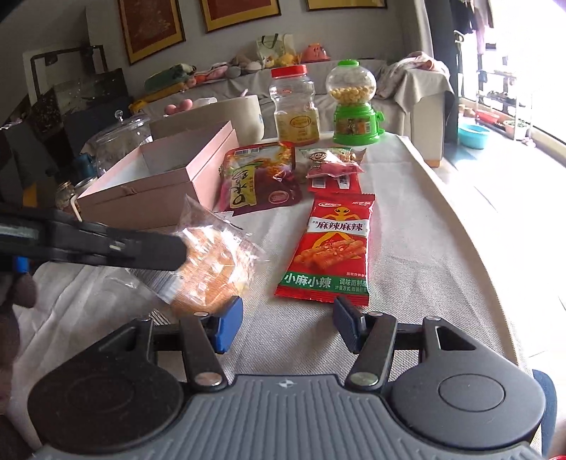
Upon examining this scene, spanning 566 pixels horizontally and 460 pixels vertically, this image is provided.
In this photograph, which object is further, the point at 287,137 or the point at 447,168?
the point at 447,168

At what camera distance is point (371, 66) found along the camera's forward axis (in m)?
1.68

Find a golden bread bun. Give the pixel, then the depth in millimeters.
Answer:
(216, 269), 156 millimeters

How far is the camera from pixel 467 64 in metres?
2.34

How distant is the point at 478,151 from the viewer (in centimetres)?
174.4

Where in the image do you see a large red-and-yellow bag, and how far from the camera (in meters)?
(258, 177), 0.309 meters

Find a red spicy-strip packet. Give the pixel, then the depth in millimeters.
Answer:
(333, 248), 203 millimeters

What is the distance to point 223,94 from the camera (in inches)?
76.83

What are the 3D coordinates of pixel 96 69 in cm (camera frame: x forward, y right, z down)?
(191.7, -217.8, -192.9)

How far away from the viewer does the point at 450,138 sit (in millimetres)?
1859

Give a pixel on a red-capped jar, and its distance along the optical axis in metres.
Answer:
(295,106), 0.424 metres

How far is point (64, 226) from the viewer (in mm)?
79

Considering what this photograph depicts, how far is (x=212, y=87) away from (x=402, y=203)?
7.311 ft

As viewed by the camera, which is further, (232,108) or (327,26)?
(327,26)

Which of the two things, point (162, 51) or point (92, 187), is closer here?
point (92, 187)

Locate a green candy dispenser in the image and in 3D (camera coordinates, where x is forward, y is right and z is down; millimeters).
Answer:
(354, 106), at (399, 114, -225)

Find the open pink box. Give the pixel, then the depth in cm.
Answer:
(159,191), 27.3 cm

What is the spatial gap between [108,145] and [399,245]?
906 mm

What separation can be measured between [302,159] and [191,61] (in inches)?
96.43

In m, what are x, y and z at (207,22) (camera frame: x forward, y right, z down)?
(1.715, -0.729, -1.977)

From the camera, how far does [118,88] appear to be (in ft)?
6.56

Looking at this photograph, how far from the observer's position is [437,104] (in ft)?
4.17

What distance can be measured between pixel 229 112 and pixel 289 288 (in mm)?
386
